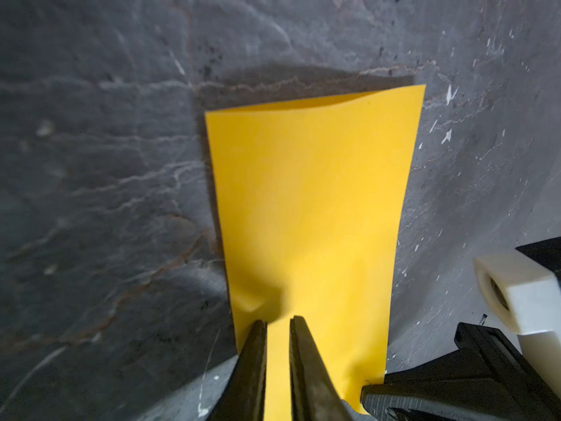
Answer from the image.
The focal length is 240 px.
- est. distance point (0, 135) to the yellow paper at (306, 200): 7.5 cm
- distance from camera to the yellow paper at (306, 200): 8.6 cm
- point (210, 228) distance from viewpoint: 6.9 cm
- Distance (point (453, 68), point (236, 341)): 15.8 cm
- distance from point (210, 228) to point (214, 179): 1.4 cm
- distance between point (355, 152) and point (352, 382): 14.6 cm
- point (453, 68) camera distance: 11.8 cm
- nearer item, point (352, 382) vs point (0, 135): point (0, 135)
